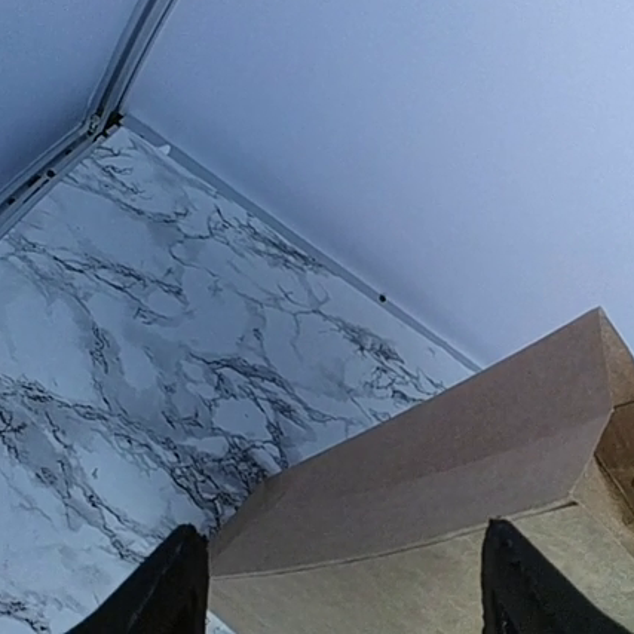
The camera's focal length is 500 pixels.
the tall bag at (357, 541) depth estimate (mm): 190
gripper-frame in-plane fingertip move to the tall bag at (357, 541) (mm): right: 6, then down: 87
